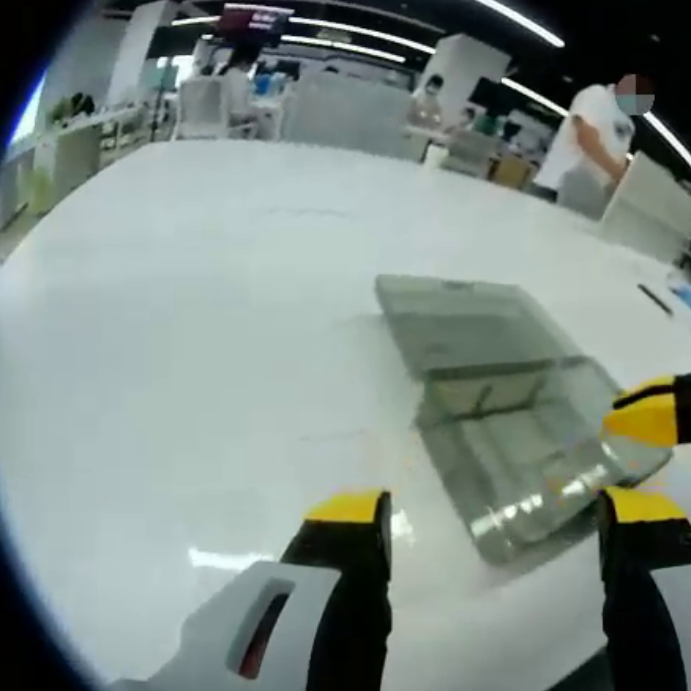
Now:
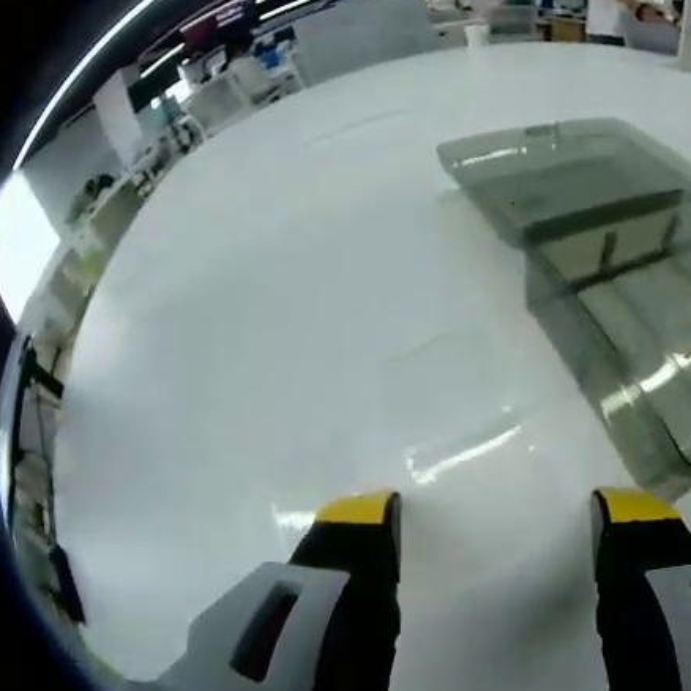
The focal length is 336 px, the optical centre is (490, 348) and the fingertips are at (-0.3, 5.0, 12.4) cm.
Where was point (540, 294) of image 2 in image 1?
[428, 419]
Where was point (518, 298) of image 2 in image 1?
[408, 418]
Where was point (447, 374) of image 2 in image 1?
[347, 463]
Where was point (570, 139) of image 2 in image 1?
[478, 297]
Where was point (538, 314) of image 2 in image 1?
[423, 434]
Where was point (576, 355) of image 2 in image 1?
[447, 470]
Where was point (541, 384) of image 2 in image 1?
[418, 487]
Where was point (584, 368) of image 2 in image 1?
[452, 480]
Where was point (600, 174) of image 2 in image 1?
[493, 336]
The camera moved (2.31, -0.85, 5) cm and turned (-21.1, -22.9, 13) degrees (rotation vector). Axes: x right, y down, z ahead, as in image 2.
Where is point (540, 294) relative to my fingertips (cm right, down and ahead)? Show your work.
In image 1: (428, 419)
Lens distortion: too large to triangulate
Depth ≈ 14.6 cm
Right of the camera = (x - centre x) * depth / focal length = (540 - 490) * 14.6 / 336 = 2.2 cm
Down from the camera = (y - centre y) * depth / focal length = (294 - 348) * 14.6 / 336 = -2.3 cm
Offset = (right, down, depth) - fingertips = (2.2, -2.3, 14.6) - (-0.3, 5.0, 12.4) = (2.5, -7.3, 2.2) cm
If I closed now, would that point be between the fingertips? no
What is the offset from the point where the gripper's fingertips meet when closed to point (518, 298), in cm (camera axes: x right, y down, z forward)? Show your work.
In image 1: (408, 418)
Lens distortion: too large to triangulate
Depth ≈ 17.8 cm
Right of the camera = (x - centre x) * depth / focal length = (518 - 490) * 17.8 / 336 = 1.5 cm
Down from the camera = (y - centre y) * depth / focal length = (298 - 348) * 17.8 / 336 = -2.6 cm
Offset = (right, down, depth) - fingertips = (1.5, -2.6, 17.8) - (-0.3, 5.0, 12.4) = (1.8, -7.6, 5.4) cm
If I closed now, would that point be between the fingertips? no
